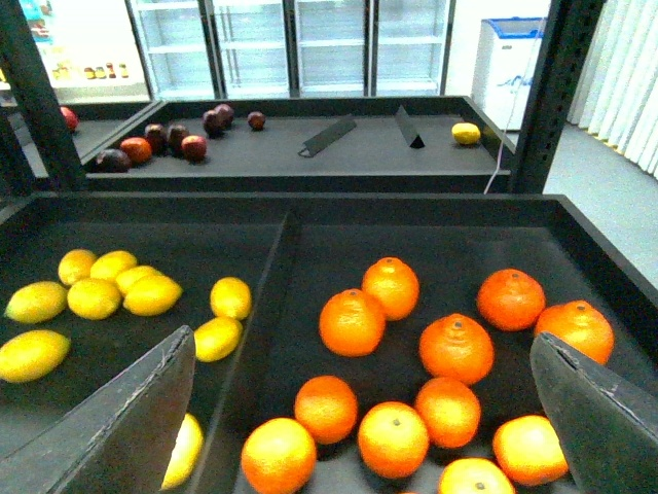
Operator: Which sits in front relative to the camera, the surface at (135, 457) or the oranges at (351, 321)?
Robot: The nearer one is the surface at (135, 457).
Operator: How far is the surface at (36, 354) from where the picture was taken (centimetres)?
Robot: Around 57.7 centimetres.
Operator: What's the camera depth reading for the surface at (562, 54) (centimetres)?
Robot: Close to 72.8 centimetres.
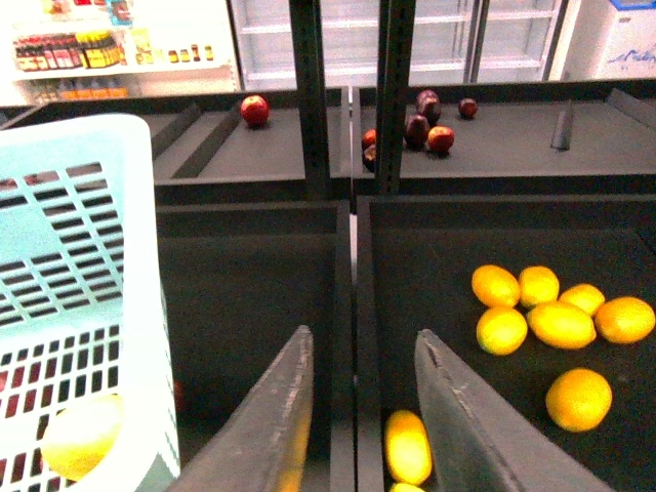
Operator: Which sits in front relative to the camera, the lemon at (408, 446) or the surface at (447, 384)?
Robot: The nearer one is the surface at (447, 384).
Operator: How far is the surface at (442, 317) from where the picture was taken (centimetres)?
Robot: Around 67.6 centimetres.
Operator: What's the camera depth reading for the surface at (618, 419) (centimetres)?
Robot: Close to 51.5 centimetres.
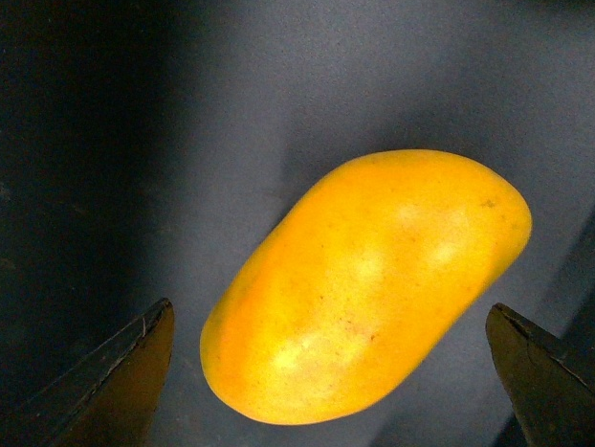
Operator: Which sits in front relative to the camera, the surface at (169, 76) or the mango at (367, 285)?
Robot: The nearer one is the mango at (367, 285).
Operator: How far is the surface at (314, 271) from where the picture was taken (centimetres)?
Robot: Around 10.1 centimetres.
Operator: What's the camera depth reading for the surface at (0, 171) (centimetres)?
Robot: Close to 16.9 centimetres.
